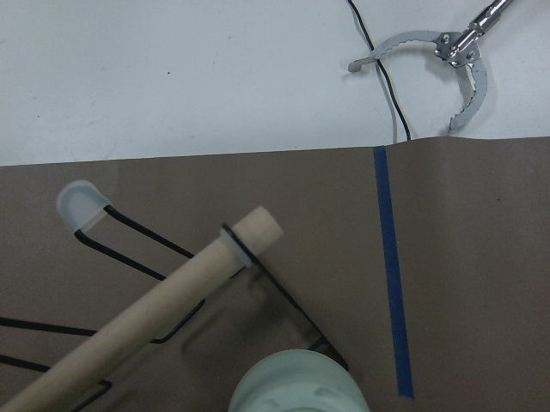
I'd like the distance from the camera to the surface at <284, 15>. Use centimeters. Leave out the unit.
43.3

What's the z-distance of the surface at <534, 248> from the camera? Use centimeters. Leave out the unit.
29.9

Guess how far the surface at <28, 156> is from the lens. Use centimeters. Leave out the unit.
39.5

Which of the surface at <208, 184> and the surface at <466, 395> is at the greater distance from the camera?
surface at <208, 184>

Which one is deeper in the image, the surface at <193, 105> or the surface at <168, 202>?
surface at <193, 105>

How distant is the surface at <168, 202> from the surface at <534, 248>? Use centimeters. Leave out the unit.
28.9

